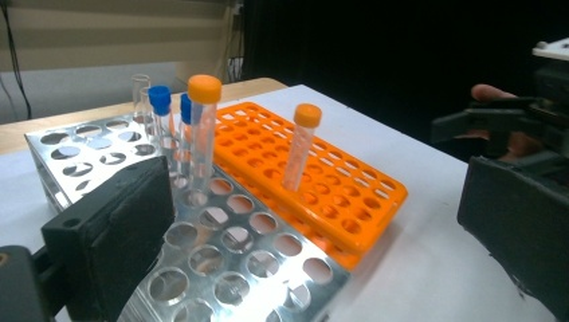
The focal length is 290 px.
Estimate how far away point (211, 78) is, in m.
0.187
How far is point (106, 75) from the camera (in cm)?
172.8
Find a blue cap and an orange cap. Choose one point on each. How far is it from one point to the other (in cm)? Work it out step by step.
Blue cap: at (159, 91), depth ~ 21.8 cm
Orange cap: at (204, 85), depth ~ 17.8 cm
Gap across the image ~ 4.6 cm
Depth gap = 21.8 - 17.8 = 4.0 cm
Distance = sqrt(gap across the image**2 + depth gap**2) = sqrt(4.6**2 + 4.0**2) = 6.1 cm
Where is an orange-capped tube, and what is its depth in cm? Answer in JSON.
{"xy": [309, 112], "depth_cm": 22.4}
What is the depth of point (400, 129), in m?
1.143
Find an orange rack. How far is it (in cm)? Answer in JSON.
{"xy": [344, 204], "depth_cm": 27.8}
